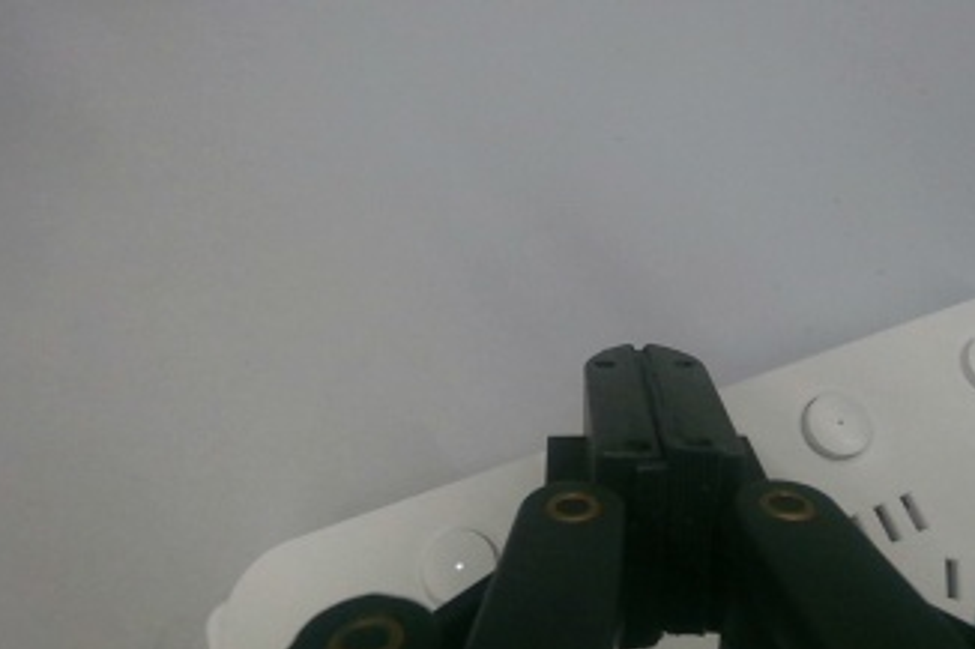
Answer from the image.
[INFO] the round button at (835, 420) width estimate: 0.014 meters.
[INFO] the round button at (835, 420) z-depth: 0.142 meters.
